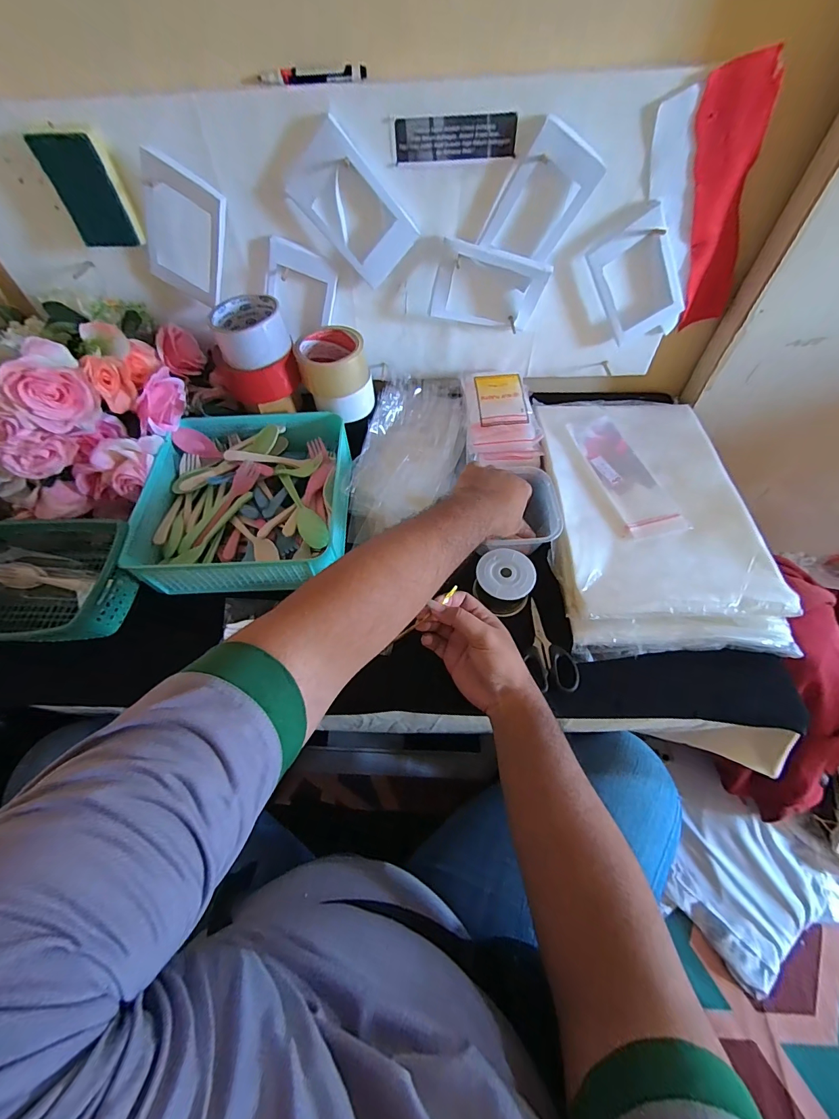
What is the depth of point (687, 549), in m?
0.521
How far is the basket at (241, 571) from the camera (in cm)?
54.4
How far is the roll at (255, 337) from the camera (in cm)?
52.8
